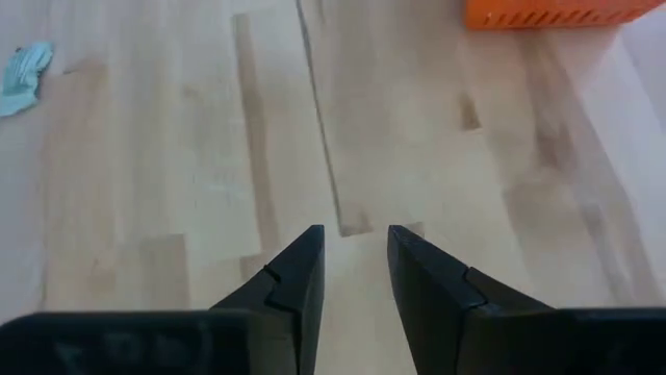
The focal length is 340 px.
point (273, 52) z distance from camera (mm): 211
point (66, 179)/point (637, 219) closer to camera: point (637, 219)
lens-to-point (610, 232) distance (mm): 166
